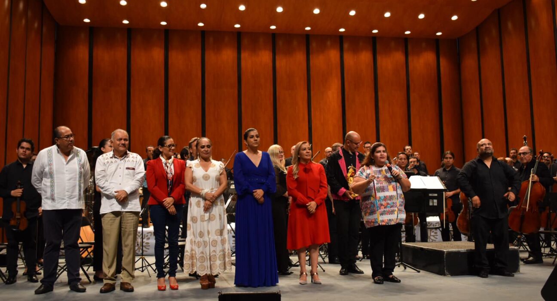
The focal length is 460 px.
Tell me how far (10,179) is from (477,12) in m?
10.2

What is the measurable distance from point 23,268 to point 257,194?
3853 mm

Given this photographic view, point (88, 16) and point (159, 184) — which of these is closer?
point (159, 184)

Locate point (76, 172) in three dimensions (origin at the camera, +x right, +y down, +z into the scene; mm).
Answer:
(-1980, 217, 4527)

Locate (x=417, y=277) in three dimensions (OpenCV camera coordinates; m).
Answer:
(1.52, 1.39, 5.05)

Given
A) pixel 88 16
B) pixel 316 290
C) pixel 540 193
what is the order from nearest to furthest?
pixel 316 290 < pixel 540 193 < pixel 88 16

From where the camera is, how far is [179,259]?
20.9 ft

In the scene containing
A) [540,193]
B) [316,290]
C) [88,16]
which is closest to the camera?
[316,290]

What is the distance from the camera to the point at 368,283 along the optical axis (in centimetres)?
470

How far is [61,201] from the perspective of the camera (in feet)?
14.4

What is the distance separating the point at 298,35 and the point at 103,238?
8642 mm

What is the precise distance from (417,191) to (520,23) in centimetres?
641

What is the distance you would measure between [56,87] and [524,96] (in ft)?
34.5

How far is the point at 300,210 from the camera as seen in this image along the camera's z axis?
474 centimetres

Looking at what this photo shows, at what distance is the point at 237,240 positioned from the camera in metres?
4.52

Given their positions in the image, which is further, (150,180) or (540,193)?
(540,193)

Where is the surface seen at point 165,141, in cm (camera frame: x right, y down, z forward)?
(-118, -9, 481)

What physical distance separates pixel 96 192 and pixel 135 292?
1326mm

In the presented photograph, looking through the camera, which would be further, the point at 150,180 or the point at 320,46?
the point at 320,46

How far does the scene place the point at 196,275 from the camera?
5.17m

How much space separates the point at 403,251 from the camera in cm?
604

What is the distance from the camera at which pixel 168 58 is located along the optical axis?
11312 millimetres

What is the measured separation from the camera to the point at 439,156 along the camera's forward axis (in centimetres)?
1210
